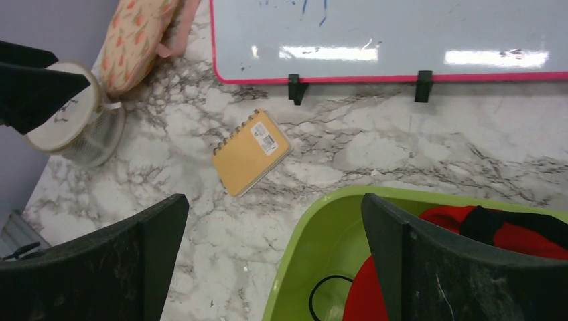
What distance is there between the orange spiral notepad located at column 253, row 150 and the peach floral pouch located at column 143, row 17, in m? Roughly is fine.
0.37m

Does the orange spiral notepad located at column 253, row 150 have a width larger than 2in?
Yes

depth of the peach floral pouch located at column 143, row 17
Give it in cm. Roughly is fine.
53cm

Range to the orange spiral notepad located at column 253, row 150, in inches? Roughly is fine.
15in

